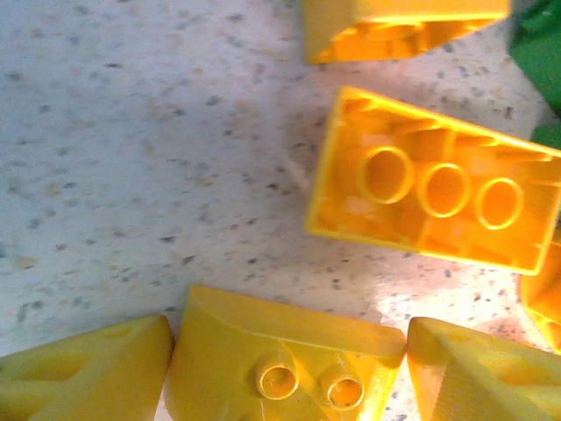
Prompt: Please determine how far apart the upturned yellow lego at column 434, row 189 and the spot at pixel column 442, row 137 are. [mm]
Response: 13 mm.

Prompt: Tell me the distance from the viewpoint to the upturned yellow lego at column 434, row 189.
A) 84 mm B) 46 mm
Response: A

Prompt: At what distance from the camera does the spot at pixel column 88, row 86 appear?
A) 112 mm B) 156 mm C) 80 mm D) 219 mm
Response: C

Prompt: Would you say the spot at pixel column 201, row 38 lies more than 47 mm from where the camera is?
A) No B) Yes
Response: B

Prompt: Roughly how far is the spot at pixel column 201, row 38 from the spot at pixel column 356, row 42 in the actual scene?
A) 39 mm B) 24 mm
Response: A

